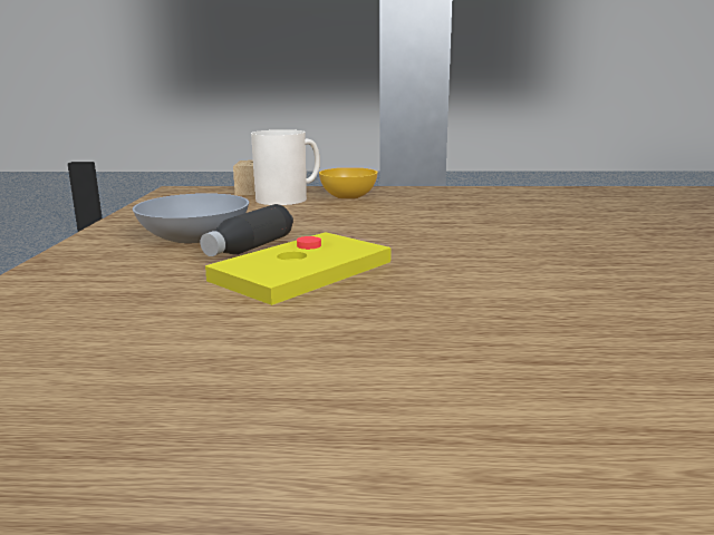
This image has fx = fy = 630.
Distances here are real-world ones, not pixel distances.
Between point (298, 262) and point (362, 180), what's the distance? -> About 17 inches
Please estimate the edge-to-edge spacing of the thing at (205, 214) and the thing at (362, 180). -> About 9 inches
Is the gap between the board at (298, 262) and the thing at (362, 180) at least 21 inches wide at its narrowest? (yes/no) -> No
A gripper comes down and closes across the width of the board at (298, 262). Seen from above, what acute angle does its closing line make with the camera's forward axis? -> About 48 degrees
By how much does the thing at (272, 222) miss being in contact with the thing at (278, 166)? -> About 8 inches
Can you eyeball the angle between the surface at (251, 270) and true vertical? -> About 90 degrees
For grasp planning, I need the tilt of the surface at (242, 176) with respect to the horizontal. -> About 90 degrees
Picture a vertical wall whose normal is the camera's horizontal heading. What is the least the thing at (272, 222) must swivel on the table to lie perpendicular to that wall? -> About 30 degrees
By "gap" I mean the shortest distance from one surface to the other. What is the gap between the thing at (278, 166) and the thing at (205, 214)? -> About 6 inches
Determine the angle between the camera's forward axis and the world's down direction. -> About 72 degrees
